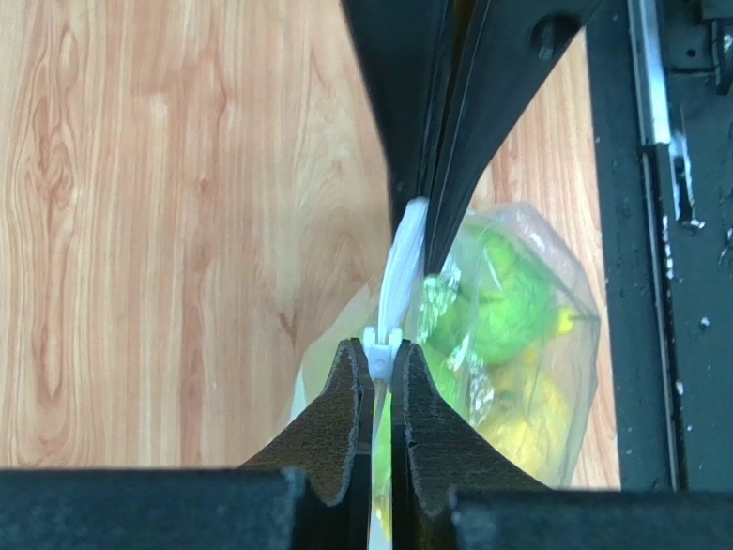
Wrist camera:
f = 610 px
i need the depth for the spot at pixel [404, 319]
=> The spot at pixel [404, 319] is at a depth of 145 millimetres.
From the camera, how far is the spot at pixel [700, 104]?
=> The scene depth at the spot at pixel [700, 104] is 395 millimetres.
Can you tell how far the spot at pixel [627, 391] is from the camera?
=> The z-distance from the camera to the spot at pixel [627, 391] is 376 millimetres.
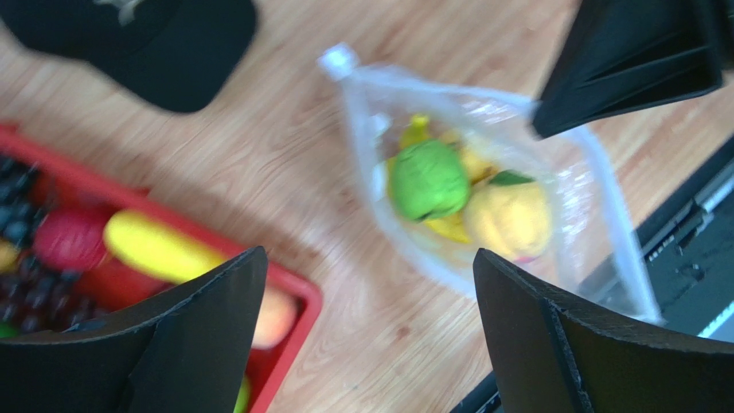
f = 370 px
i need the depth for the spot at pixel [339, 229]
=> The spot at pixel [339, 229] is at a depth of 425 millimetres.
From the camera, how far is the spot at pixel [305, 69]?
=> The scene depth at the spot at pixel [305, 69] is 406 millimetres.
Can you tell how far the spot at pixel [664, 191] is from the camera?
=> The z-distance from the camera to the spot at pixel [664, 191] is 444 millimetres.
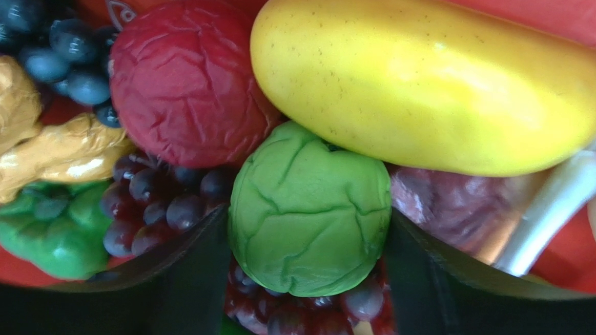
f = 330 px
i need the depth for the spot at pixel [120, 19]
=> The spot at pixel [120, 19] is at a depth of 159 millimetres.
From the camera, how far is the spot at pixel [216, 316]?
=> The scene depth at the spot at pixel [216, 316] is 113 millimetres.
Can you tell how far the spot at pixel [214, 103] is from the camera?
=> The z-distance from the camera to the spot at pixel [214, 103] is 115 millimetres.
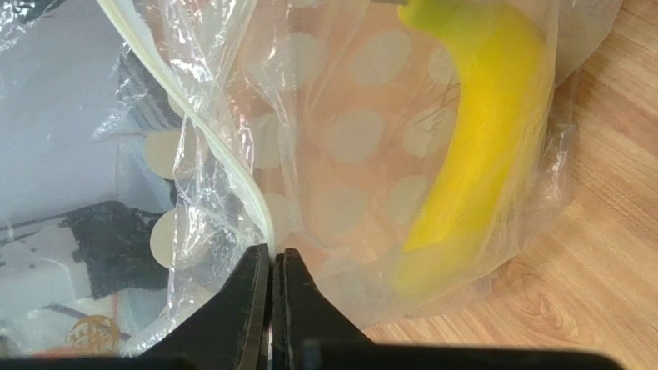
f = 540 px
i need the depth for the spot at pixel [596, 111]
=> The spot at pixel [596, 111] is at a depth of 244 millimetres.
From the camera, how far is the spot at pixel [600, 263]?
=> The scene depth at the spot at pixel [600, 263] is 256 millimetres.
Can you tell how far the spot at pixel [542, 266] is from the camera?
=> The z-distance from the camera to the spot at pixel [542, 266] is 279 millimetres.
